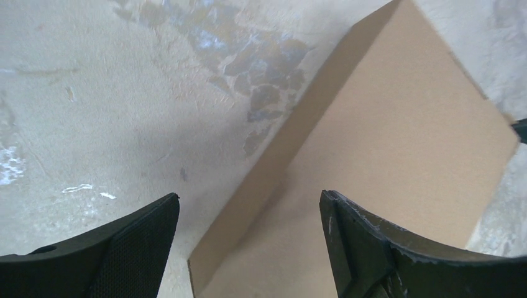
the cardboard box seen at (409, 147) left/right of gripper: right
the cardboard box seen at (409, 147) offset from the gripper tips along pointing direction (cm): 5.8
